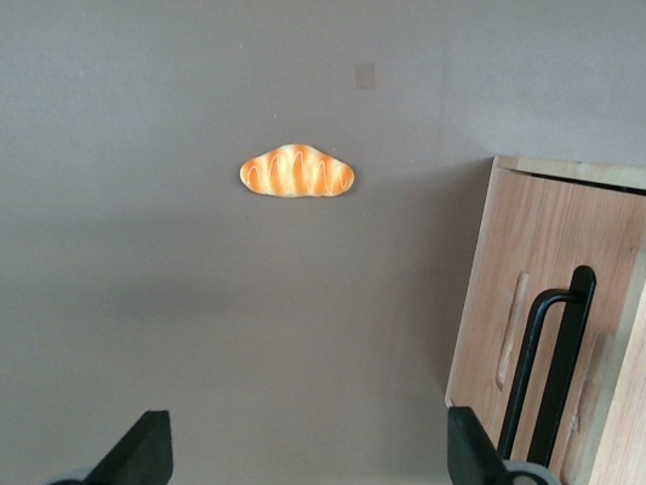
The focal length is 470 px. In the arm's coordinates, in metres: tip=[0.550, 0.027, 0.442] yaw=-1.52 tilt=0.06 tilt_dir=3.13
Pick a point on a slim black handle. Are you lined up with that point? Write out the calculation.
Slim black handle: pixel (558, 364)
Going straight down, the gripper lands at: (331, 207)
Error right in the picture ≈ 0.180 m
Error up in the picture ≈ -0.086 m
Picture right, in the arm's axes = (cos(yaw), sin(yaw)) = (cos(-1.52), sin(-1.52)) = (0.051, -0.999)
Picture up, in the arm's axes = (-sin(yaw), cos(yaw)) = (0.999, 0.051)
Move = error right × picture right + error up × picture up = 0.180 × (0.051, -0.999) + (-0.086) × (0.999, 0.051) = (-0.077, -0.184) m
New position = tip + move = (0.550, 0.027) + (-0.077, -0.184) = (0.473, -0.157) m
Length of the move = √((-0.077)² + (-0.184)²) = 0.199 m
Lined up (within 0.02 m)? 0.199 ≥ 0.02, so no
